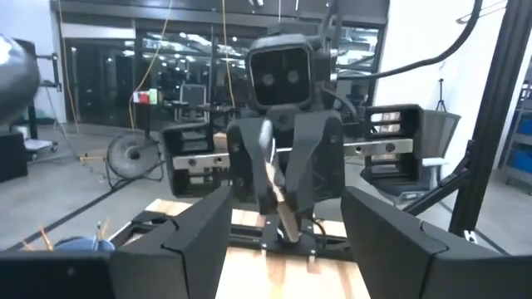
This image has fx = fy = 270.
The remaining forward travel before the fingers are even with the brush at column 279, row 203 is two centimetres.
